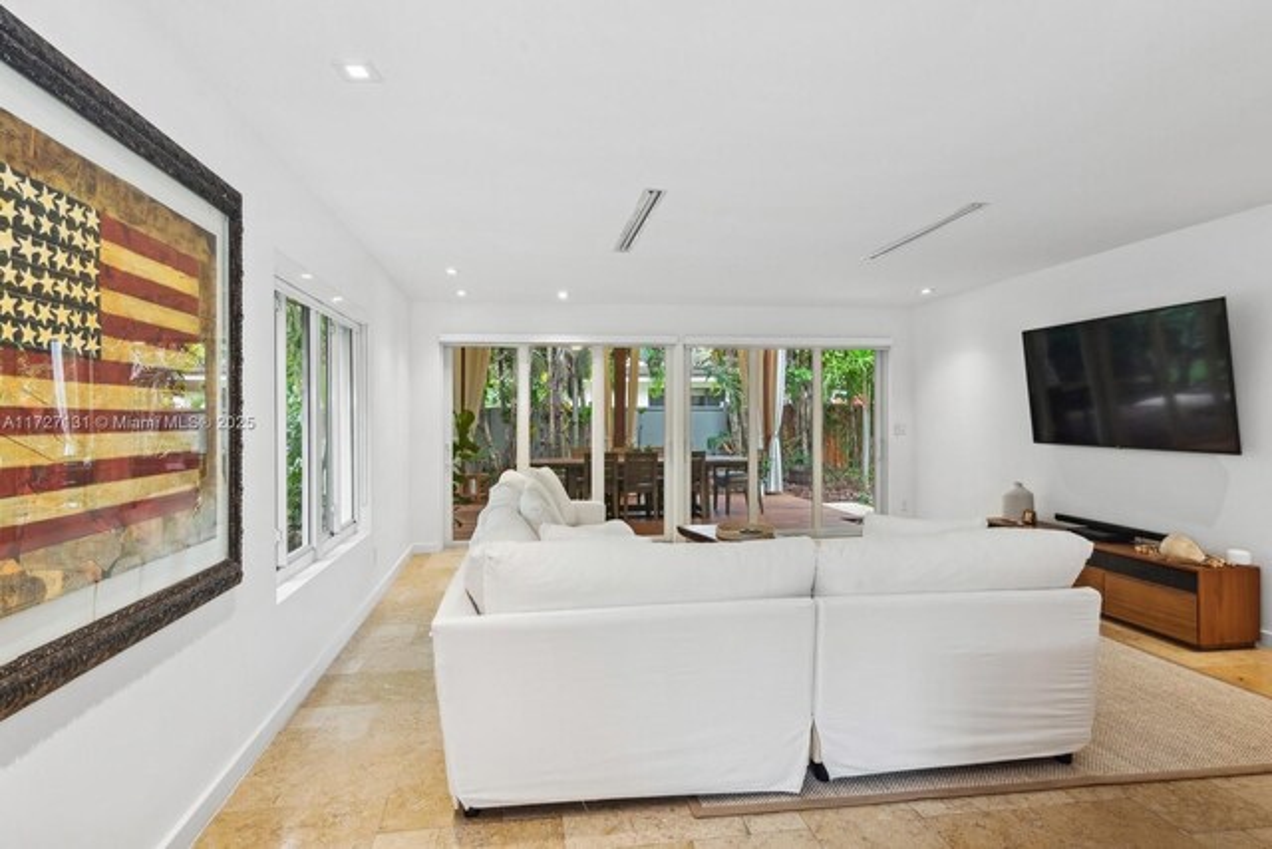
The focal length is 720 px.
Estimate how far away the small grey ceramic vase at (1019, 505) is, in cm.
554.3
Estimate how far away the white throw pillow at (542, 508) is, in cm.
427.3
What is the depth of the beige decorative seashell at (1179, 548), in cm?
411.7
